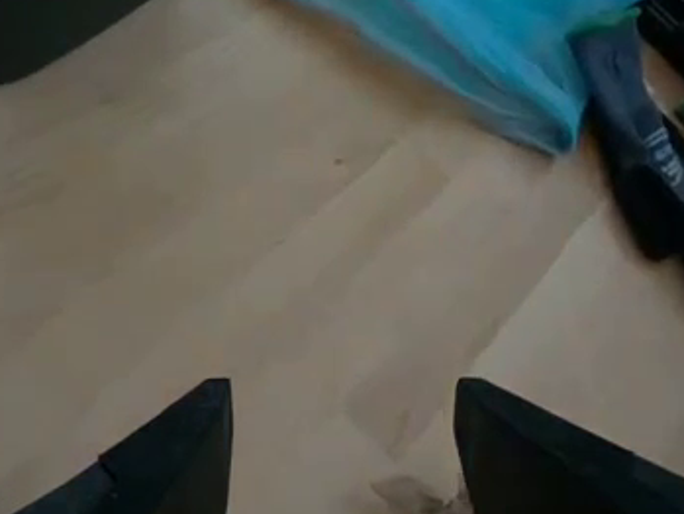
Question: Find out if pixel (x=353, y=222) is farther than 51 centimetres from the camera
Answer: No.

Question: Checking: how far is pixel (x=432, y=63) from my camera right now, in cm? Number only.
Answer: 45.7

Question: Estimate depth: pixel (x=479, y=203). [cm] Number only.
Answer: 43.1

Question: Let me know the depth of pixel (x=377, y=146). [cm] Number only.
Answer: 41.9

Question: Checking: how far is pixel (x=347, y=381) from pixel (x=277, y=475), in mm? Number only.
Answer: 64

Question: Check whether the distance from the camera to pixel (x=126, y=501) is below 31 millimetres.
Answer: No.

